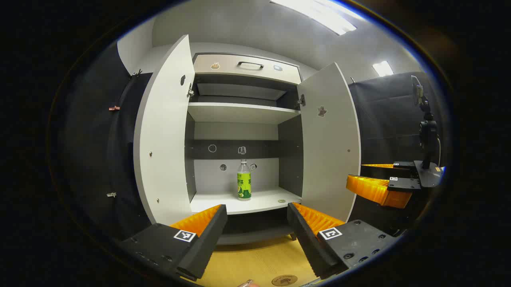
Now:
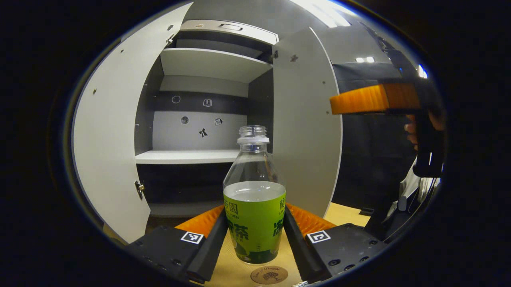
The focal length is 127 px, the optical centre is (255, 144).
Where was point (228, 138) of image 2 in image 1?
[263, 180]
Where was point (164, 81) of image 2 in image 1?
[196, 128]
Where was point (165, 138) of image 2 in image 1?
[208, 184]
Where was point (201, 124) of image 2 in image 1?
[238, 170]
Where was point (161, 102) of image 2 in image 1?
[198, 151]
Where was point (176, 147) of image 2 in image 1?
[217, 190]
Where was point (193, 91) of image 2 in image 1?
[226, 139]
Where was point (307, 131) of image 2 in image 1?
[331, 189]
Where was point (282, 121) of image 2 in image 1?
[311, 175]
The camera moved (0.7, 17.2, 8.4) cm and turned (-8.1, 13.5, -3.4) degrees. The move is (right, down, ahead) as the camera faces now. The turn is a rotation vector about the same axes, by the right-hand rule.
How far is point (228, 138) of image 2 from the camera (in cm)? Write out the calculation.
Same point in image 1: (263, 180)
Lens distortion: too large to triangulate
Estimated depth ≈ 67.9 cm
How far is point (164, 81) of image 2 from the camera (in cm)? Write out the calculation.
Same point in image 1: (196, 128)
Lens distortion: too large to triangulate
Estimated depth ≈ 46.8 cm
